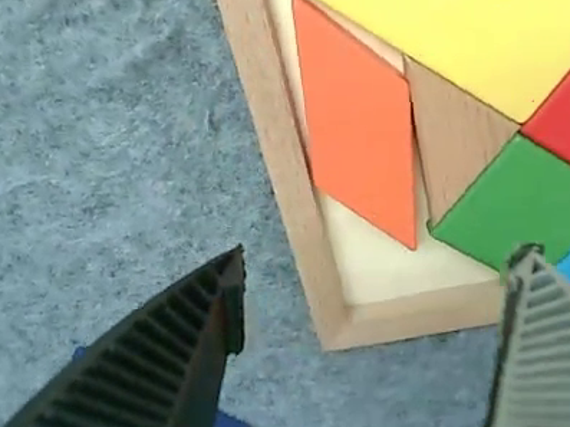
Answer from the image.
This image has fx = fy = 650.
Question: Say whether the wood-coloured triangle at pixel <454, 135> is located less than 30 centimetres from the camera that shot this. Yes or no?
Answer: yes

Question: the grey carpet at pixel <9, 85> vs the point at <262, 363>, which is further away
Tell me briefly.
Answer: The point at <262, 363>.

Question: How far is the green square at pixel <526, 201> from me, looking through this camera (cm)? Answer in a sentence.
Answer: It's about 16.5 centimetres away.

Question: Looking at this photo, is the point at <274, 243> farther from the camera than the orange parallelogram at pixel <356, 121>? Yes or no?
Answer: yes

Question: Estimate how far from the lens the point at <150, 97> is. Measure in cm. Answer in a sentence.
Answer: I'd estimate 16.2 centimetres.

